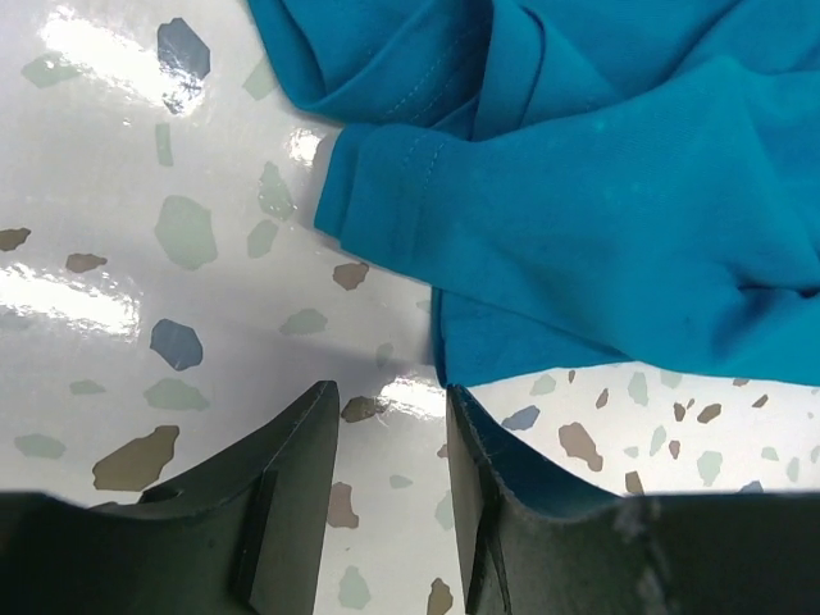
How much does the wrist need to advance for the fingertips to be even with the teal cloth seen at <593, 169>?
Still 0.7 inches.
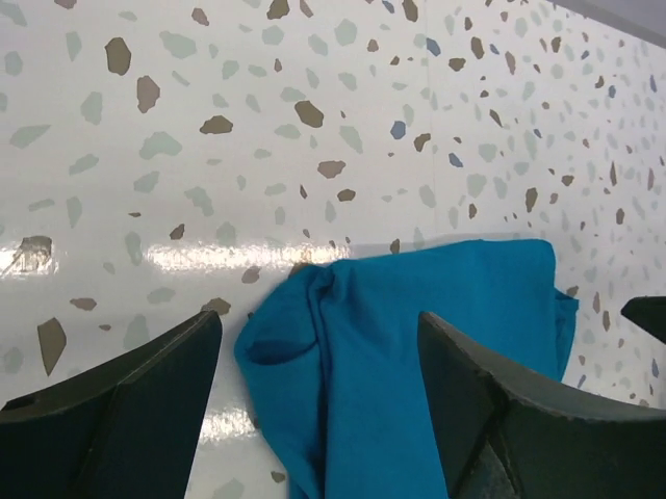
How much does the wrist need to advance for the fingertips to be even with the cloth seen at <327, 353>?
Still 1.3 inches.
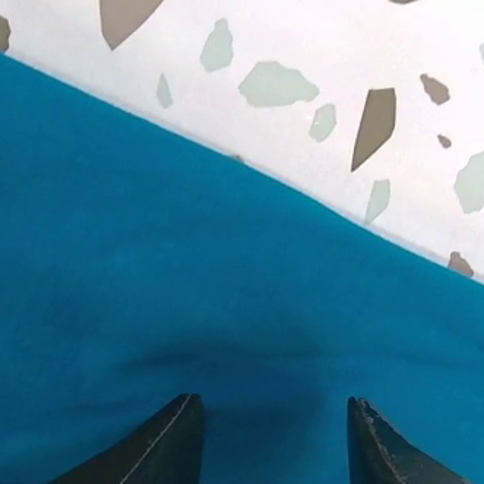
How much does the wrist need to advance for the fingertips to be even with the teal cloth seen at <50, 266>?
Still 1.1 inches.
